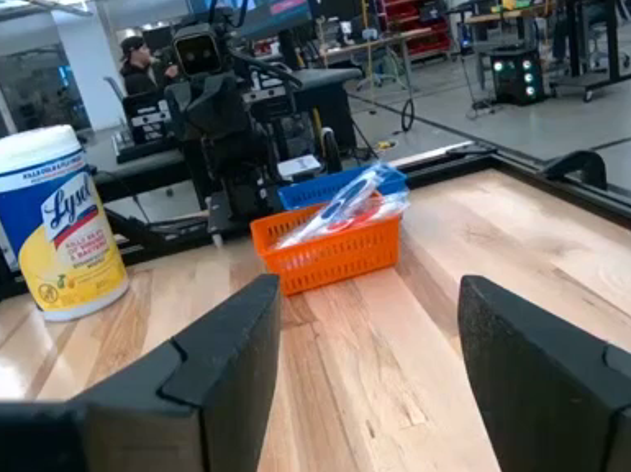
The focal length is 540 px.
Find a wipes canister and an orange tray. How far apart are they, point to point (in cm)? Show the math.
Wipes canister: pixel (36, 179), depth ≈ 55.9 cm
Orange tray: pixel (358, 251), depth ≈ 52.8 cm
Offset in the image plane ≈ 34.3 cm
Depth offset = 55.9 − 52.8 = 3.1 cm
Distance = √(offset in the image plane² + depth offset²) = √(34.3² + 3.1²) = 34.4 cm
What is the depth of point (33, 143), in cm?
56.8
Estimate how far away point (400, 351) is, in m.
0.41
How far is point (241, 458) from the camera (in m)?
0.08
